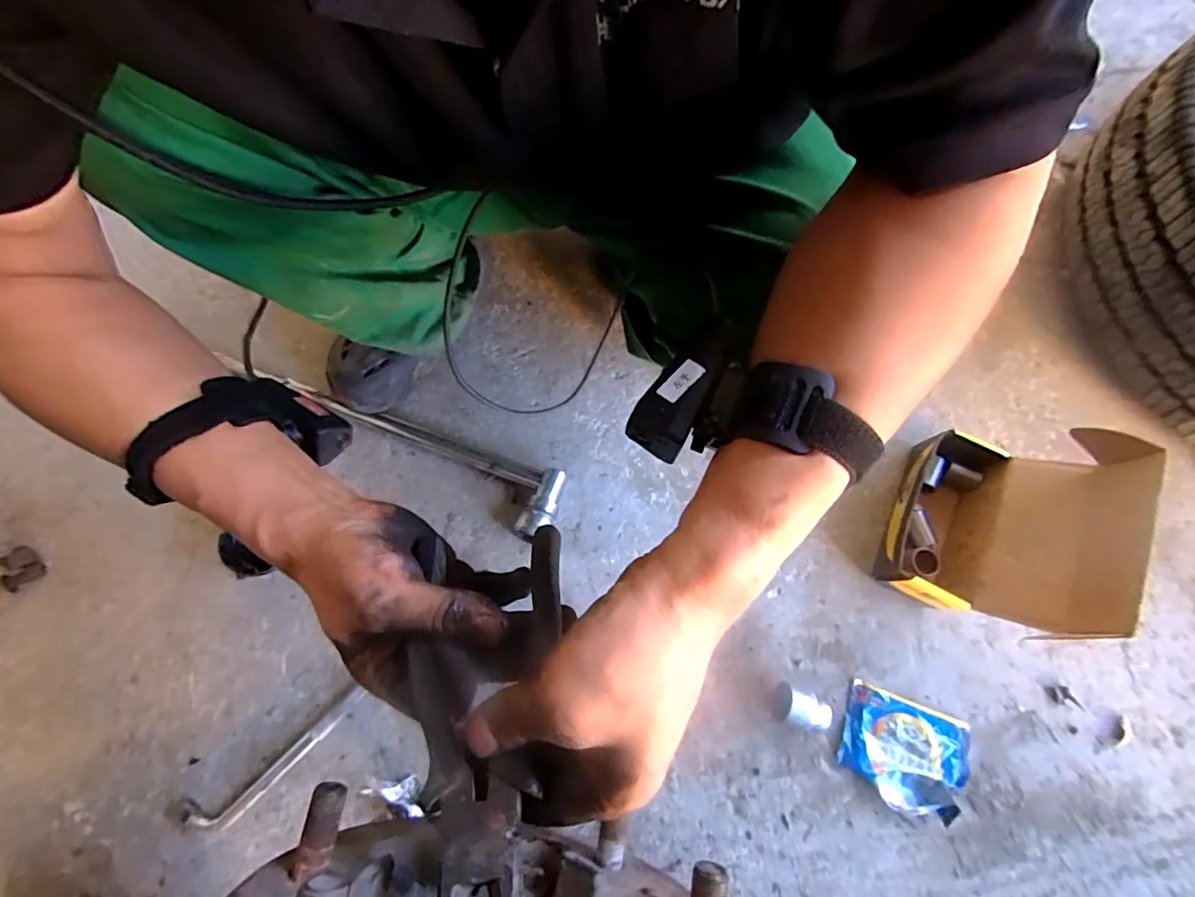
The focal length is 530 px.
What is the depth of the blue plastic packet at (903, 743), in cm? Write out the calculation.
Opposite edges: (840, 727), (967, 779)
Physical span: about 13.8 cm
Span in the image = sqrt((967 - 840)^2 + (779 - 727)^2) = 137 px
Distance from the camera = focal length * physical span / span in the image = 530 * 13.8 / 137 = 53.4 cm
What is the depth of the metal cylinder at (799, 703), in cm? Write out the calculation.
Opposite edges: (773, 696), (831, 724)
Physical span: about 6.5 cm
Span in the image = sqrt((831 - 773)^2 + (724 - 696)^2) = 64 px
Distance from the camera = focal length * physical span / span in the image = 530 * 6.5 / 64 = 53.8 cm
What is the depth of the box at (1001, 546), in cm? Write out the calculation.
Opposite edges: (884, 529), (1155, 529)
Physical span: about 27.0 cm
Span in the image = 1155 - 884 = 271 px
Distance from the camera = focal length * physical span / span in the image = 530 * 27.0 / 271 = 52.8 cm
